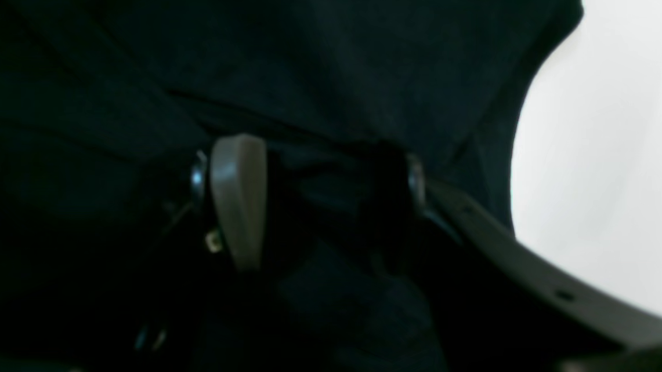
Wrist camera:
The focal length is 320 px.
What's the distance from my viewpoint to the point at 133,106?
I'd say 98 mm.
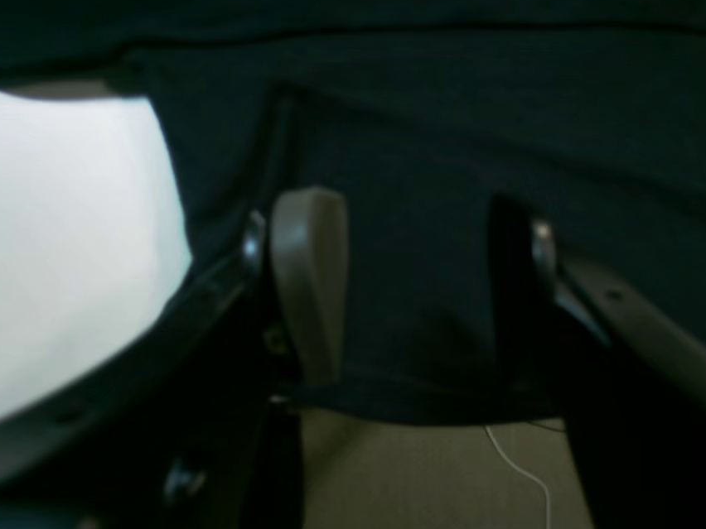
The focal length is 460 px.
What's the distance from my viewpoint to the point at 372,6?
I'd say 157 mm.
